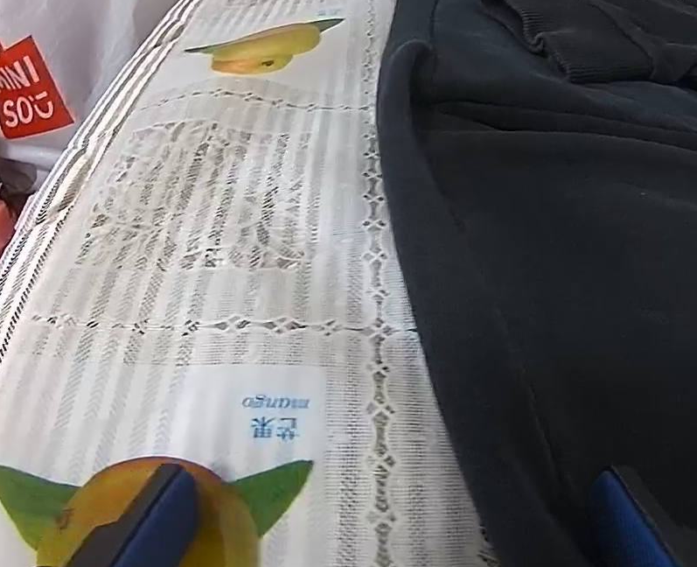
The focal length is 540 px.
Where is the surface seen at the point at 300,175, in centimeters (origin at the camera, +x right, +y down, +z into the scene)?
(-1.7, -3.8, 18.7)

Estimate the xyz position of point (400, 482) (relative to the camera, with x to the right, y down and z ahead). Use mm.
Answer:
(11, 44, 113)

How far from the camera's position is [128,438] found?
12.0 centimetres

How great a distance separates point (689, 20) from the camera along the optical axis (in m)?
0.236

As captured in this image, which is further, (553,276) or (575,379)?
(553,276)

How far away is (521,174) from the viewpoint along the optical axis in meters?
0.169

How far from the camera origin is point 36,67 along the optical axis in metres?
0.345

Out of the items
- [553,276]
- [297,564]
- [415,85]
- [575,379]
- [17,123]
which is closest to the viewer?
[297,564]

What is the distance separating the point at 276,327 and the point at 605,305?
0.296 ft

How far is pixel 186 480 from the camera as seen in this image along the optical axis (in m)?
0.106

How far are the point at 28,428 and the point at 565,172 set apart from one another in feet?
0.599

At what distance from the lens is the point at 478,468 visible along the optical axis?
0.104 m

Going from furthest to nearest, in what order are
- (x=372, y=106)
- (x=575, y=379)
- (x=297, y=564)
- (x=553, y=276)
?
(x=372, y=106), (x=553, y=276), (x=575, y=379), (x=297, y=564)

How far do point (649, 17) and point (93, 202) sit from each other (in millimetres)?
292

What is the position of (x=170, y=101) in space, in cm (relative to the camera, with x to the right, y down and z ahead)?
(-8.2, -8.4, 22.6)

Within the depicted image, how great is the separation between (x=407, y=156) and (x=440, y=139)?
2.6 cm

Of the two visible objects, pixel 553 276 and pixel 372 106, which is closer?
pixel 553 276

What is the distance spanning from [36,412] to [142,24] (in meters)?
0.369

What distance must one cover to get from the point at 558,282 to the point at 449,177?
0.166 feet

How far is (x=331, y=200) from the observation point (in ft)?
0.582

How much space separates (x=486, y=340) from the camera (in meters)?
0.121

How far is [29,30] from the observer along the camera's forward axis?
1.060 ft
